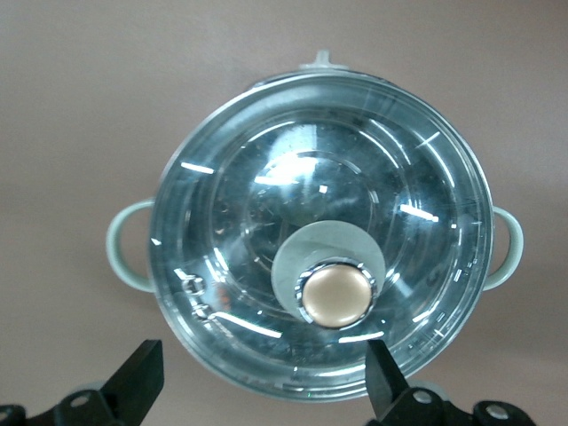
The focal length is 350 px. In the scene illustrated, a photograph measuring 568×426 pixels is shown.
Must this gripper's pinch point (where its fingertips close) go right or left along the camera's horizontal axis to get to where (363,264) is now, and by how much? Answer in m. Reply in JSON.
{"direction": "right", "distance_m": 0.055}

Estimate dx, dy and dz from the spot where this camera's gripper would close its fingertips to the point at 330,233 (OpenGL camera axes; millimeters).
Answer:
(37, 52, -44)

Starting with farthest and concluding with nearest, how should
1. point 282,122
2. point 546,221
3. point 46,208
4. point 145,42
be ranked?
point 546,221 → point 46,208 → point 145,42 → point 282,122

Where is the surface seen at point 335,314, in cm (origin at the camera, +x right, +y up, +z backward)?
(2.7, -5.5, -19.2)

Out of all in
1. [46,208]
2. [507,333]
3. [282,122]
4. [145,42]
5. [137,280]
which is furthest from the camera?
[507,333]

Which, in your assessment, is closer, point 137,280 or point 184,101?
point 137,280

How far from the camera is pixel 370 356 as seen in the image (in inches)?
5.47

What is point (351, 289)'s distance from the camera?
0.624ft

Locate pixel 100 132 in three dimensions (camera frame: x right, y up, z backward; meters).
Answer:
(-0.188, 0.085, -0.344)

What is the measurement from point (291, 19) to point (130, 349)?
402mm

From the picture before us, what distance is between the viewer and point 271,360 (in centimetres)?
27.6

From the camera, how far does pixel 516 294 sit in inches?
16.08

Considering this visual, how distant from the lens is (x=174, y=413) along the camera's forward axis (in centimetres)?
43.1

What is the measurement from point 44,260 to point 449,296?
1.334 feet

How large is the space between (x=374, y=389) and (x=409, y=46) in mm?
322

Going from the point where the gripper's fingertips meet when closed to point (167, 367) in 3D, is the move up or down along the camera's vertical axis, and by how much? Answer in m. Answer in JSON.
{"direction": "down", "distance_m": 0.121}

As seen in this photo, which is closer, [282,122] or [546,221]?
[282,122]

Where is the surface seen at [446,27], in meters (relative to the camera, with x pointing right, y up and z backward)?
(0.156, 0.185, -0.333)

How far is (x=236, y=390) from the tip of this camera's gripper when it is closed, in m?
0.310

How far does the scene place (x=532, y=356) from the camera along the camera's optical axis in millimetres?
431

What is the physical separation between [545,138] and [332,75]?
0.288m

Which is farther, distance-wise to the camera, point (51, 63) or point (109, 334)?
point (109, 334)

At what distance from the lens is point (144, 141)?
0.348m

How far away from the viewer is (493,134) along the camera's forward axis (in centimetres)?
36.0

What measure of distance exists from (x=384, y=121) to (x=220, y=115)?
11.1 cm

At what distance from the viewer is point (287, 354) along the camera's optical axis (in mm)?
280

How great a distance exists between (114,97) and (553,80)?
0.444m
